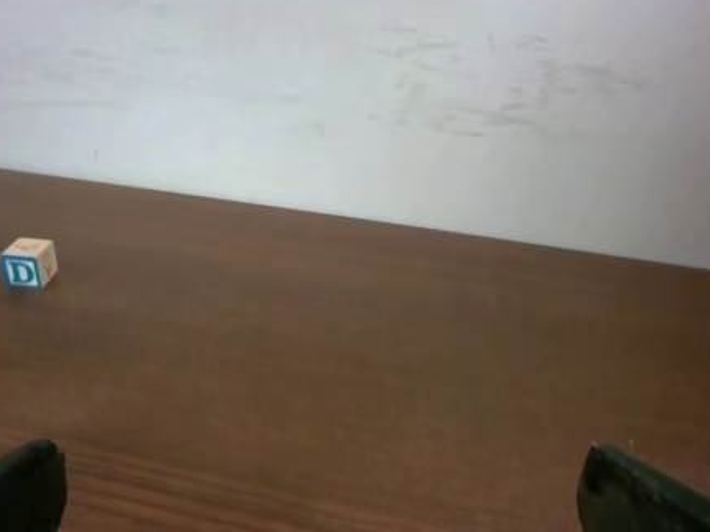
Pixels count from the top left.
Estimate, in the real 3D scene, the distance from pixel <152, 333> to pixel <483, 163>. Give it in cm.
39.2

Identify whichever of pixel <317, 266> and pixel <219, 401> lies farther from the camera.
pixel <317, 266>

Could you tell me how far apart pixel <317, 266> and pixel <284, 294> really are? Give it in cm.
6.4

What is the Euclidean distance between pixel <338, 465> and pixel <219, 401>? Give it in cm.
8.9

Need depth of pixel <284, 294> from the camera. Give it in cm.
46.5

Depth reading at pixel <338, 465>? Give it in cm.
30.8

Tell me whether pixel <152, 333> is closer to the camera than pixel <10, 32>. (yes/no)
Yes.

